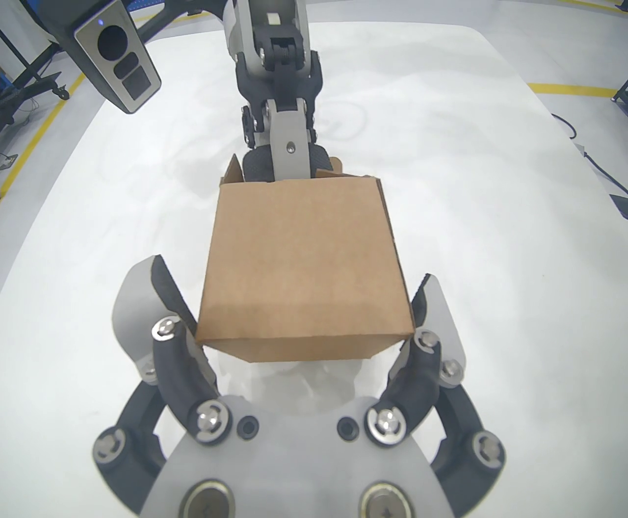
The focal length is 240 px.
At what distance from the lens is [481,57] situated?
323 mm

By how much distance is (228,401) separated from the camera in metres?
0.063

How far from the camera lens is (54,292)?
0.621 ft

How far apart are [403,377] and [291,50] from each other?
0.149m

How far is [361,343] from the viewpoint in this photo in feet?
0.328

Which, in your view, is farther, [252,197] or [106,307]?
[106,307]

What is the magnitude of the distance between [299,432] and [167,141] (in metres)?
0.318

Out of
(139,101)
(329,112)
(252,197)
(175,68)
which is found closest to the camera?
(252,197)

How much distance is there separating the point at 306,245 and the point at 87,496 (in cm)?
20.6

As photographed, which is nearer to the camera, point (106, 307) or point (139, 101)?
point (139, 101)

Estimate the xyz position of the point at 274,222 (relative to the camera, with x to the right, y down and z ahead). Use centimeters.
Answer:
(-1.2, -1.9, 11.0)

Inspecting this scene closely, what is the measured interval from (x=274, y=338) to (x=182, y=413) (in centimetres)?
3.6

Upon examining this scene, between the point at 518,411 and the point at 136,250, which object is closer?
the point at 518,411

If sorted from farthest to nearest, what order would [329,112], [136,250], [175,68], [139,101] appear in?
[175,68] → [329,112] → [136,250] → [139,101]

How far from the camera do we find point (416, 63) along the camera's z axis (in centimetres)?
31.4

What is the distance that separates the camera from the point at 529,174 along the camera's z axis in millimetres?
219

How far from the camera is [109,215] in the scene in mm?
222

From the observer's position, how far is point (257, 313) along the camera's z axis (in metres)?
0.092

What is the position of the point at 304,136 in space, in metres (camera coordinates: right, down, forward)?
(0.003, -0.070, 0.129)

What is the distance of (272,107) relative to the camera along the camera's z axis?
0.405ft

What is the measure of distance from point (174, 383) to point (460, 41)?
0.565 m

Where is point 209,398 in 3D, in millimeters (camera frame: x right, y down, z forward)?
(-27, 40, 67)

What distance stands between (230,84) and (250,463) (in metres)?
0.395
